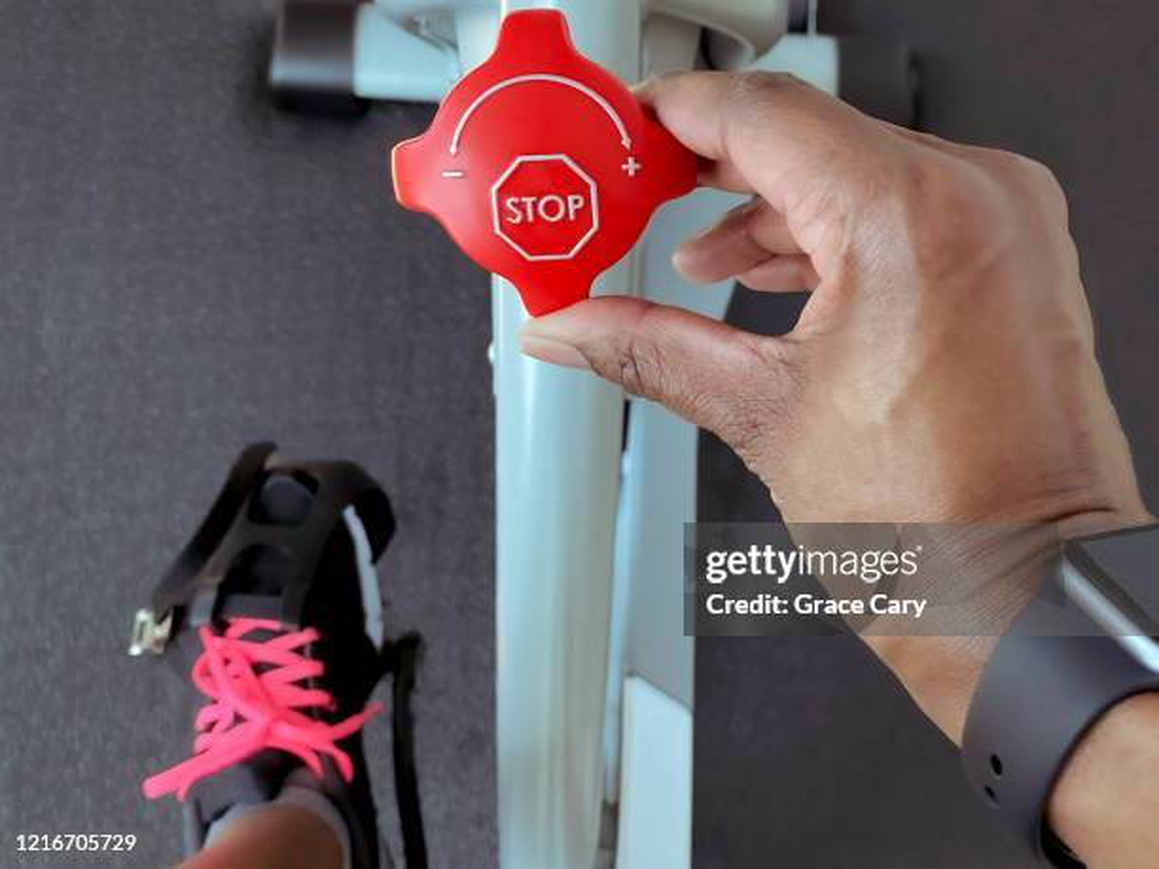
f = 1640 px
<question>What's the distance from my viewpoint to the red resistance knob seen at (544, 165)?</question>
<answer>Roughly 41.0 cm</answer>
